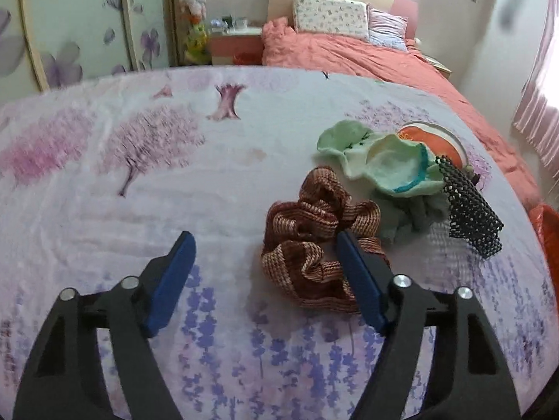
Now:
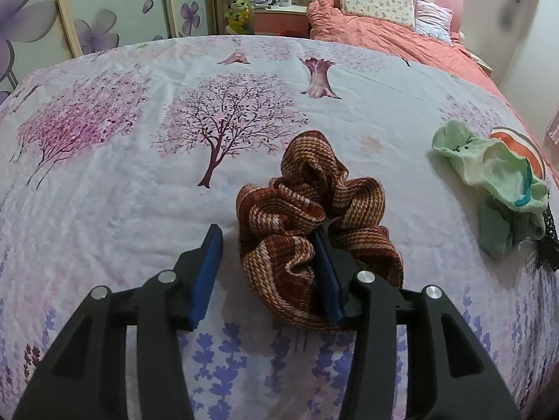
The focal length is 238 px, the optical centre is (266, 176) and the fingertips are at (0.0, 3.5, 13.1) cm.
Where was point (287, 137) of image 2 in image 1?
[184, 156]
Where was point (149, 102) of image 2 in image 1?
[93, 134]
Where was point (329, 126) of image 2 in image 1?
[220, 143]
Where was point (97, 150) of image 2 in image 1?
[54, 174]
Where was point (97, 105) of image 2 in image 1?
[55, 137]
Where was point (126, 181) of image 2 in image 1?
[72, 195]
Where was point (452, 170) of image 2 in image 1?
[340, 167]
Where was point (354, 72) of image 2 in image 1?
[263, 93]
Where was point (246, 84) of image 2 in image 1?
[164, 115]
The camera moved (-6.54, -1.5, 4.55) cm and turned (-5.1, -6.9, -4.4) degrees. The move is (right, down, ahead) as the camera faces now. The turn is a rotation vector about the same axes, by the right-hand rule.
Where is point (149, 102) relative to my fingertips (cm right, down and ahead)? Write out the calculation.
In image 1: (93, 134)
Lens distortion: too large to triangulate
Depth by eye ≈ 20.9 cm
Right of the camera ≈ -11.7 cm
Down from the camera ≈ -7.4 cm
From the fingertips = (right, down, depth) − fingertips = (-11.7, -7.4, 20.9) − (0.0, 3.5, 13.1) = (-11.7, -10.9, 7.8) cm
Would closing now pinch that exact spot? no
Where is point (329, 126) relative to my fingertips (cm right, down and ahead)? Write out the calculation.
In image 1: (220, 143)
Lens distortion: small
With the camera's turn undone = (220, 143) rotated by (5.1, 6.9, 4.4) degrees = (252, 119)
Parallax in x = 252 − 329 = -77 px
Pixels from centre = 252 − 266 = -14 px
Depth = (focal length × move right − pixels from centre × move ahead) / parallax = (238 × (-6.54) − (-14) × 4.55) / (-77) = (-1556.52 − (-63.7)) / (-77) = -1492.82 / (-77) = 19.4 cm
Right of the camera ≈ 5.3 cm
Down from the camera ≈ -4.3 cm
From the fingertips = (right, down, depth) − fingertips = (5.3, -4.3, 19.4) − (0.0, 3.5, 13.1) = (5.3, -7.8, 6.3) cm
Would closing now pinch that exact spot? no
